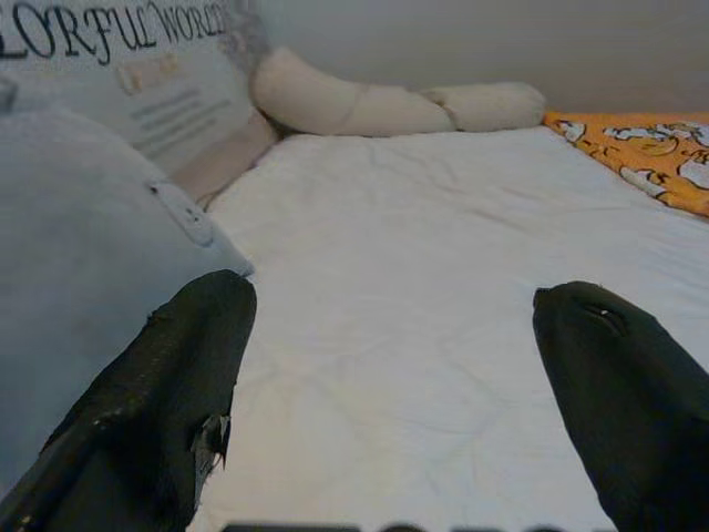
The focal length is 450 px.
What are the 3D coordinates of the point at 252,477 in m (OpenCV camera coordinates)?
(-0.071, 0.139, 0.305)

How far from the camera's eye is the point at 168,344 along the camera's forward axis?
68 millimetres

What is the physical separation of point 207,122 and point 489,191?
51.6cm

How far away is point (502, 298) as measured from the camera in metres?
0.483

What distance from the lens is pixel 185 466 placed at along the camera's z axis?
0.068 metres

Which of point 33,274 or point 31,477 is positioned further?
point 33,274

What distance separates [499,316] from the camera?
0.454 metres

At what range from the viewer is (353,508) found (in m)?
0.285

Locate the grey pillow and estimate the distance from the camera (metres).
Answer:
(78, 255), 0.337 metres

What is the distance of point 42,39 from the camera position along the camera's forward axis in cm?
51.6

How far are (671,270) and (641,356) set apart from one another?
0.549 metres

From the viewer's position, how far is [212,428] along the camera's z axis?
3.06 inches

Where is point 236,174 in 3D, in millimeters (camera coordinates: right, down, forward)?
(-231, -180, 866)

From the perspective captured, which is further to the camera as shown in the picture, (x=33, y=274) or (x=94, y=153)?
(x=94, y=153)

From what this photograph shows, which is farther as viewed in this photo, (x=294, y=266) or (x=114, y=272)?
(x=294, y=266)

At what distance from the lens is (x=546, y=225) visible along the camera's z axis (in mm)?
638

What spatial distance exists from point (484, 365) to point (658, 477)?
1.112 feet

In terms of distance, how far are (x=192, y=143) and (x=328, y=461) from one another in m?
0.629
